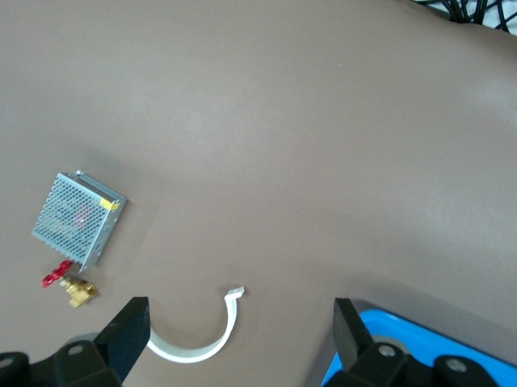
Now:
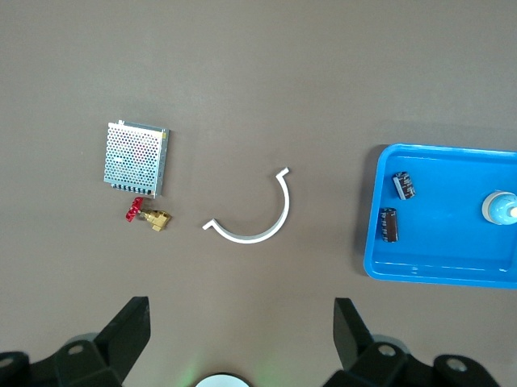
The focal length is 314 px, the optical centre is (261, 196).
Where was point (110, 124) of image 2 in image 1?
[59, 175]
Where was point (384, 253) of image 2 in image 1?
out of view
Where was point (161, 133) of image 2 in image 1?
[111, 204]
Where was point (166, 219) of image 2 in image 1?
[88, 297]
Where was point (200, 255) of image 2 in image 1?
hidden
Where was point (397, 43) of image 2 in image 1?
[414, 191]
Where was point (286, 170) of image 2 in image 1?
[241, 291]
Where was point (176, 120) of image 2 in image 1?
[138, 191]
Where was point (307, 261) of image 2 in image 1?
out of view
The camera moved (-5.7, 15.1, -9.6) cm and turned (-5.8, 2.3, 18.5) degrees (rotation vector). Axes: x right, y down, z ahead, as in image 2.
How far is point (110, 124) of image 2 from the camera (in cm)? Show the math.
Match in image 1: (59, 175)
Lens distortion: small
Corrected for the turn = (59, 175) rotated by (5.8, -2.3, -18.5) degrees = (39, 212)
Parallax in y = 212 - 124 = 88 px
Pixels from centre = 212 - 196 = 16 px
Depth = (focal length · move down - pixels from centre · move ahead) / parallax = (314 · 15.1 - 16 · (-9.6)) / 88 = (4741.4 - (-153.6)) / 88 = 4895 / 88 = 55.6 cm
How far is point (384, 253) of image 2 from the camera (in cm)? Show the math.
Match in image 1: out of view, so can't triangulate
Depth ≈ 62.6 cm
